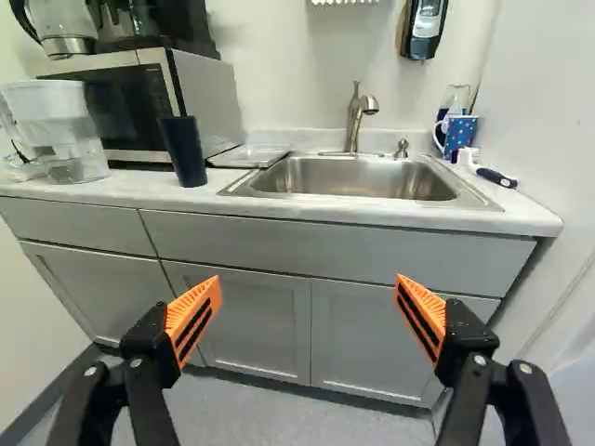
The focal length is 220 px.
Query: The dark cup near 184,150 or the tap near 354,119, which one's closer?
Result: dark cup
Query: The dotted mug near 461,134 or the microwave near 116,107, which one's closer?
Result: microwave
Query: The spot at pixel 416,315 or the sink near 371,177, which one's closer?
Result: spot at pixel 416,315
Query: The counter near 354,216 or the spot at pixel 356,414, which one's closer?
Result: counter near 354,216
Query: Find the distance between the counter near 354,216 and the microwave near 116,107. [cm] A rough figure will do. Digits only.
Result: 76
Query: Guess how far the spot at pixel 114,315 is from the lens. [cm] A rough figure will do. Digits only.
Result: 80
